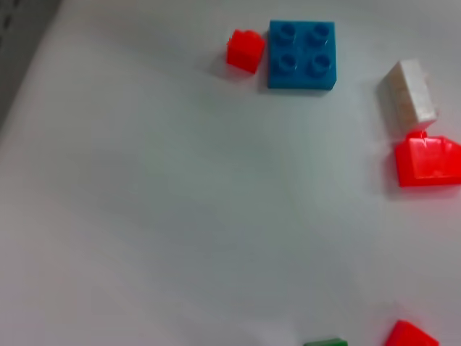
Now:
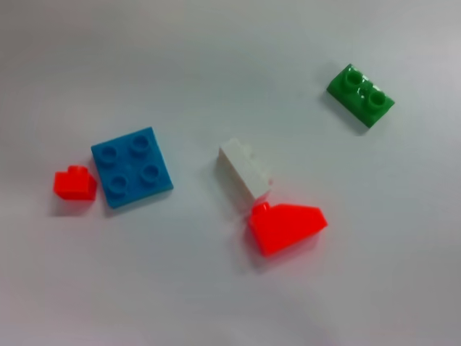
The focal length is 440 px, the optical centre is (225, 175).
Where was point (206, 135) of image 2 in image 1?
[381, 52]
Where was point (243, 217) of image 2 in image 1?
[391, 142]
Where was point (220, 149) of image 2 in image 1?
[397, 65]
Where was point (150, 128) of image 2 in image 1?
[332, 23]
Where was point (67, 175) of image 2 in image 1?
[244, 36]
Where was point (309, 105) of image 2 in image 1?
out of view
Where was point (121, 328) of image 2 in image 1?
[241, 196]
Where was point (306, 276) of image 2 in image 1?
[437, 220]
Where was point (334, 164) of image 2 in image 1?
out of view
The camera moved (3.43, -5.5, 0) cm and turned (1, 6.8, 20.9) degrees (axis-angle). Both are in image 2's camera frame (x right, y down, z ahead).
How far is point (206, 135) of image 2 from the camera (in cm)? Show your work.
Same point in image 1: (381, 52)
Lens distortion: small
Without the rotation = (381, 52) rotated by (-1, -6.8, -20.9) degrees = (275, 27)
Shift in y = 27 - 135 = -108 px
Pixels from centre = 27 - 175 = -148 px
Depth = (focal length * move down - pixels from centre * move ahead) / shift = (440 * (-5.5) - (-148) * 0) / (-108) = (-2420 - 0) / (-108) = -2420 / (-108) = 22.4 cm
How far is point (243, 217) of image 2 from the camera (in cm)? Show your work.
Same point in image 1: (391, 142)
Lens distortion: small
Without the rotation = (391, 142) rotated by (-1, -6.8, -20.9) degrees = (314, 105)
Shift in y = 105 - 217 = -112 px
Pixels from centre = 105 - 175 = -70 px
Depth = (focal length * move down - pixels from centre * move ahead) / shift = (440 * (-5.5) - (-70) * 0) / (-112) = (-2420 - 0) / (-112) = -2420 / (-112) = 21.6 cm
